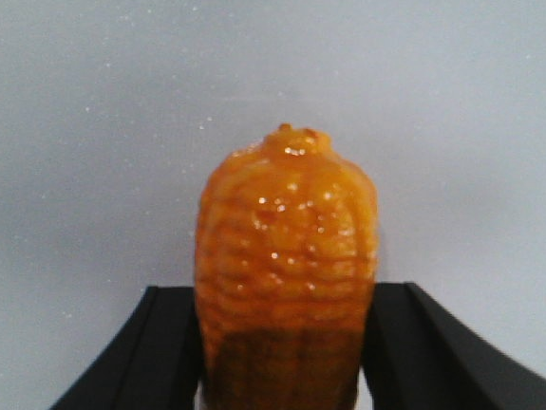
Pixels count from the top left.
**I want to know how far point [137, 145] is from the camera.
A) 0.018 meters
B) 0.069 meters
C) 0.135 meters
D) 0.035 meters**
C

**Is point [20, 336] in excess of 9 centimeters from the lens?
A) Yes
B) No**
A

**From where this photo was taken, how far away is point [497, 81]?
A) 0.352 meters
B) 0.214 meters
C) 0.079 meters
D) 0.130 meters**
D

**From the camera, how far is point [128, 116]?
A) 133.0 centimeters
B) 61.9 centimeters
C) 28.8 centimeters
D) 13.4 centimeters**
D

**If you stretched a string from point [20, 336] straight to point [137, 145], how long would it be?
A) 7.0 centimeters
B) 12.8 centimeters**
A

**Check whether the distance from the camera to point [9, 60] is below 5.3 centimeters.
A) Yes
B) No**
B

